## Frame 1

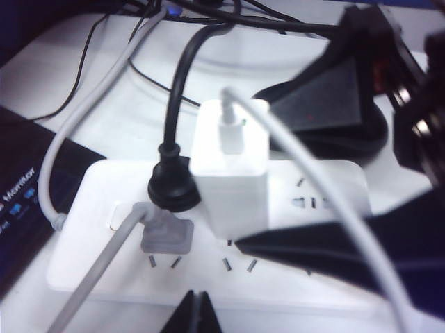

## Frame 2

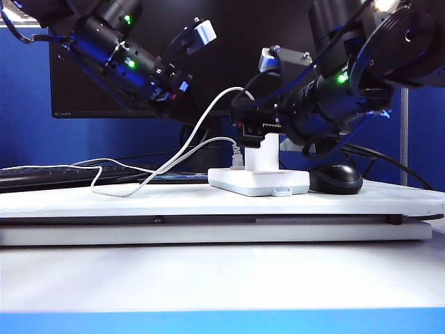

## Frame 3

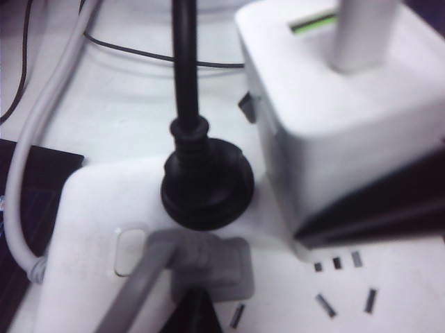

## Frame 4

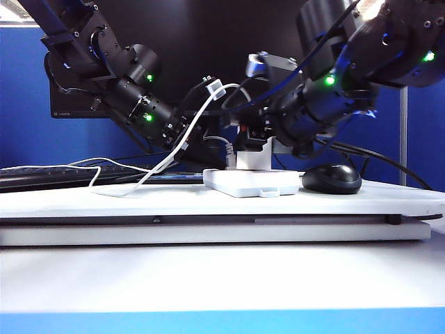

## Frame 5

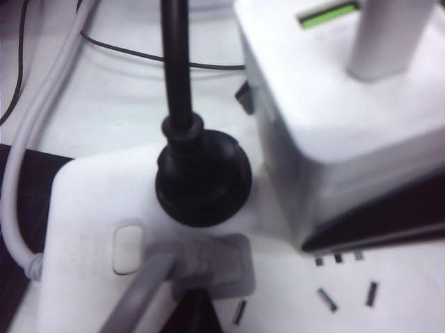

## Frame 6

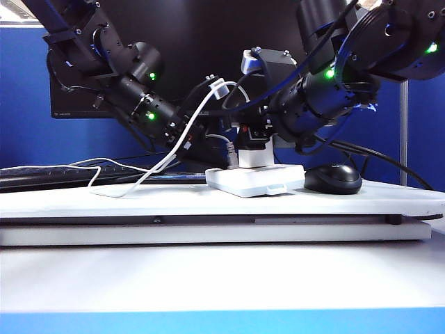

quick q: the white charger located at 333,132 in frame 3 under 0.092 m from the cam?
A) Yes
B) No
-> A)
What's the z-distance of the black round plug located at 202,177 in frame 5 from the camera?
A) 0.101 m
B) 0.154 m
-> A)
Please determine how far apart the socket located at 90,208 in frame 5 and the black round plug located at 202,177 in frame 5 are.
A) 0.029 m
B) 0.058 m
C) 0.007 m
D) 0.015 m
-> B)
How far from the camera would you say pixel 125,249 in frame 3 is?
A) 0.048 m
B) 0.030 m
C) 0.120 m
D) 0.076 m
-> C)
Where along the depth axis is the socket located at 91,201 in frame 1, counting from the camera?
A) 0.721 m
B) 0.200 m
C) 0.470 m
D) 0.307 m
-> B)
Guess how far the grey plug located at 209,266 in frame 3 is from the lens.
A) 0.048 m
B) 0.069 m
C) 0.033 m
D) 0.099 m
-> D)
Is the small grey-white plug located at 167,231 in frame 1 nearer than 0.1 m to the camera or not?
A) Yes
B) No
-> B)
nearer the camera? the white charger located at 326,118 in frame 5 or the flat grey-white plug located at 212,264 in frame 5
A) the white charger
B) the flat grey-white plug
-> A)
